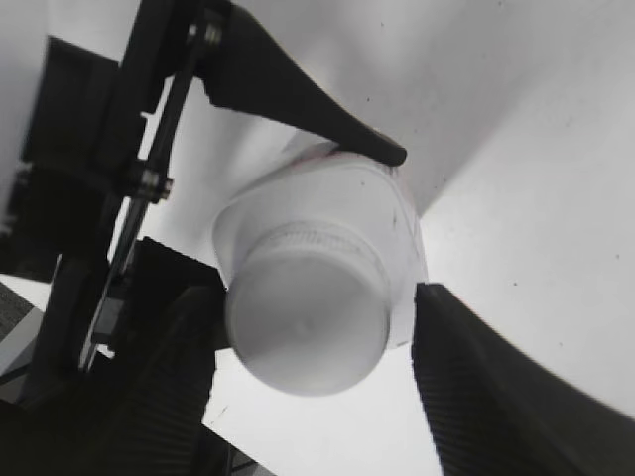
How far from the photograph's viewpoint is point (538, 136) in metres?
0.21

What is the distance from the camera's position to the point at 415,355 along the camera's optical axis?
11.8cm

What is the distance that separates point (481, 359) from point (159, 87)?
0.10m

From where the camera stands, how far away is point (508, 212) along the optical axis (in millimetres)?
219

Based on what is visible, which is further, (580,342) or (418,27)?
(580,342)

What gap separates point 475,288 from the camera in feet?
0.76

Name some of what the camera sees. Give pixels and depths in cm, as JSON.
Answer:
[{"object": "cap", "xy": [309, 332], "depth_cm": 11.3}]

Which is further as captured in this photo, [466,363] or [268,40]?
[268,40]

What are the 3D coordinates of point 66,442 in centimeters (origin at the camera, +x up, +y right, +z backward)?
(-2.8, -3.2, -6.2)

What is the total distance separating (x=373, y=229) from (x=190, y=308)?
50mm

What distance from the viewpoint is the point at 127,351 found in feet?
0.29

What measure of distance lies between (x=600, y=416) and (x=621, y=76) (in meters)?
0.17

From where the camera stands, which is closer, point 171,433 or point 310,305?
point 171,433

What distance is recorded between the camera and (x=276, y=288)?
0.11 meters

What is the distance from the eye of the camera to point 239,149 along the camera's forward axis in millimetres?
229

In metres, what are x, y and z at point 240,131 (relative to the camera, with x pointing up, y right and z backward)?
(0.041, -0.037, -0.226)

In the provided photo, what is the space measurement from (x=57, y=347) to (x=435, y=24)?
185 mm

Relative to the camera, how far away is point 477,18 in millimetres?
199
